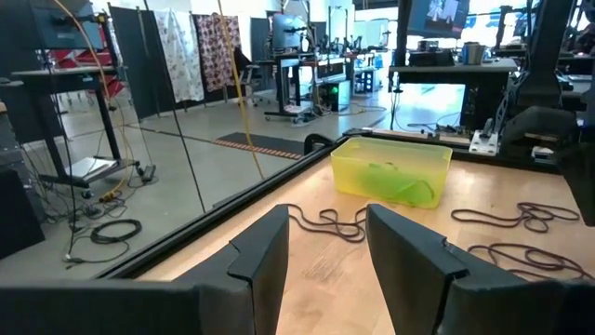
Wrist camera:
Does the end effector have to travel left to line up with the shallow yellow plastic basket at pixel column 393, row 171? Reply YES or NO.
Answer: NO.
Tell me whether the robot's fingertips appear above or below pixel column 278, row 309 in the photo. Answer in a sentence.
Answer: In the photo, the robot's fingertips are above pixel column 278, row 309.
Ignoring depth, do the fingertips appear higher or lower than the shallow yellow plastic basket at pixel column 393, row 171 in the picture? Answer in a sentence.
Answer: The fingertips are lower in the picture.
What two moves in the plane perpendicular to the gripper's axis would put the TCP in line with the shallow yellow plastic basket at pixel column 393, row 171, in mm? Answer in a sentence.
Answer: The gripper should go 133 mm to the right and 105 mm down.
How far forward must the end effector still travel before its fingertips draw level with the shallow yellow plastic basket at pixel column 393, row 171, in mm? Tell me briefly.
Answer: Around 341 mm to go.
